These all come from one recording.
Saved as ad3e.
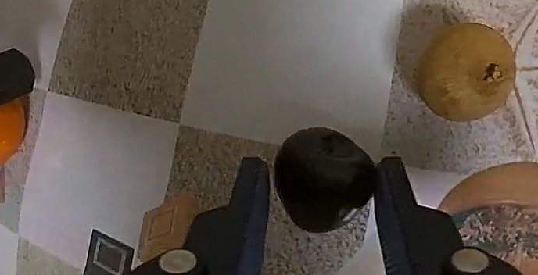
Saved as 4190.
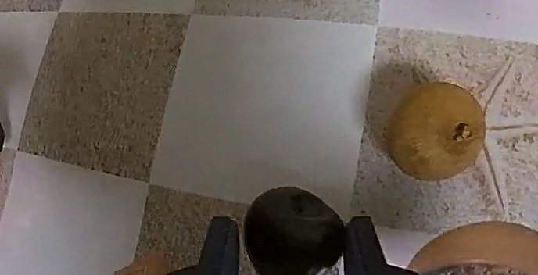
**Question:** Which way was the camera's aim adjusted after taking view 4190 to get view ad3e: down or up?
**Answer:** Down

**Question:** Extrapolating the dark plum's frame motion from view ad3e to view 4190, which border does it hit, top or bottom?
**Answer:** Bottom

